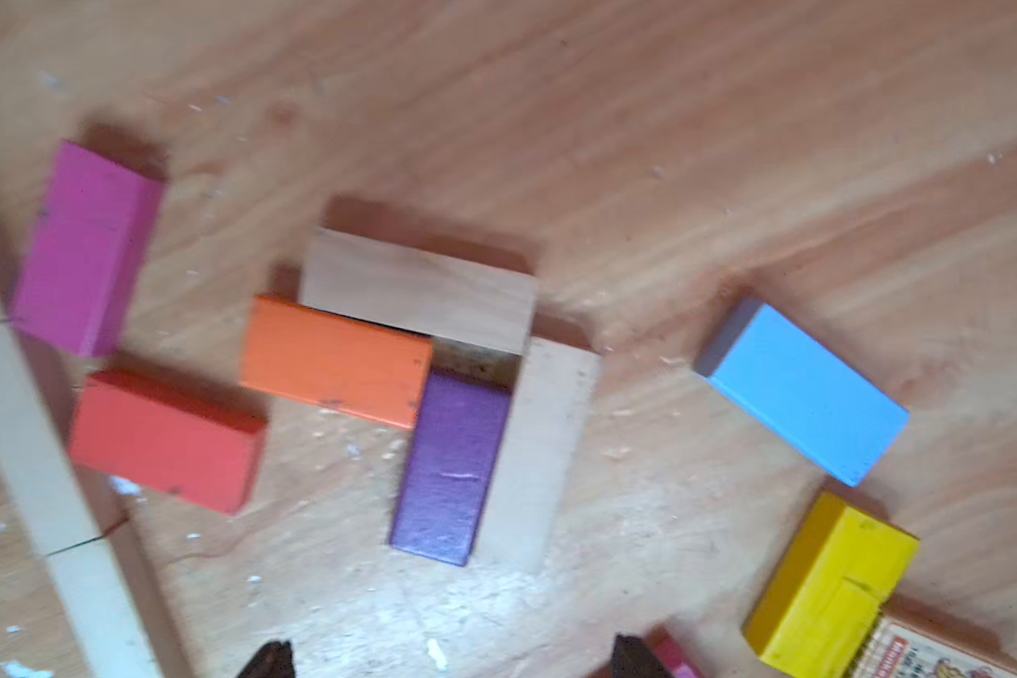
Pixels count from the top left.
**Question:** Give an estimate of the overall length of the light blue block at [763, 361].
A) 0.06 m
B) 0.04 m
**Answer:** A

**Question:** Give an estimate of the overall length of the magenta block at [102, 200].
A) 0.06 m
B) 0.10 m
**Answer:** A

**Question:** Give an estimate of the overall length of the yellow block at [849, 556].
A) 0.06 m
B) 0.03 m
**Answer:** A

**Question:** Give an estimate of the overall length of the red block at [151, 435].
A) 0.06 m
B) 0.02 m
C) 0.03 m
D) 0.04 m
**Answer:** A

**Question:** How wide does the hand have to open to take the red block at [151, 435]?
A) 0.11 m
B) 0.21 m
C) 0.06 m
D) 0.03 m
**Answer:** D

